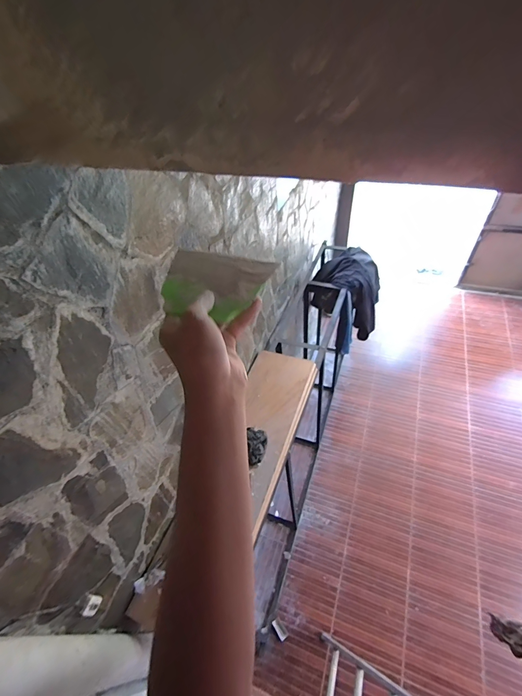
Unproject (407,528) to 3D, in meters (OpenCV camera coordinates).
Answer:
(1.027, 1.260, 2.244)

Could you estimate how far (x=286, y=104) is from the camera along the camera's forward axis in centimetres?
26.0

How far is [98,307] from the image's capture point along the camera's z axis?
0.661 meters

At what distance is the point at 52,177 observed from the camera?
1.684 feet

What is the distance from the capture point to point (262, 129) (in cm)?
28.0

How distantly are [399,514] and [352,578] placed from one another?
0.555 meters

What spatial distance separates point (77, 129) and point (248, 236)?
976mm

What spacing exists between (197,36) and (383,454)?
2.786 meters

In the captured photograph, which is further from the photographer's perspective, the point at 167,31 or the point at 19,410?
the point at 19,410

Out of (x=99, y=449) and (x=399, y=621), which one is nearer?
(x=99, y=449)

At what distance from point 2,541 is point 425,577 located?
2389 mm

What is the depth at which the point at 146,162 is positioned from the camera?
342 mm

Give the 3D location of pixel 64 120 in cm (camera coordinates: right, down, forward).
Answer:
(-20.7, -23.9, 33.8)

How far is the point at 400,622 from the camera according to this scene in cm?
190.9

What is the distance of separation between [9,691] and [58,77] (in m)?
0.922

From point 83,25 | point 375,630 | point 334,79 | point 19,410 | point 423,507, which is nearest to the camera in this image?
point 334,79

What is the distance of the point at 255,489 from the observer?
124.2 cm

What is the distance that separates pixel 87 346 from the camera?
656 millimetres

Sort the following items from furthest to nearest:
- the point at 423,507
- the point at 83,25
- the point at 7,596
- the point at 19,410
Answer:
the point at 423,507 → the point at 7,596 → the point at 19,410 → the point at 83,25

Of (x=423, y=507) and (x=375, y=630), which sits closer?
(x=375, y=630)

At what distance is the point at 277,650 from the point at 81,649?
5.240 feet

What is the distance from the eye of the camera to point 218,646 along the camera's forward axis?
236 mm

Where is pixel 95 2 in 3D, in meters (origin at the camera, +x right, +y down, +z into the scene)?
(-0.134, -0.279, 0.259)
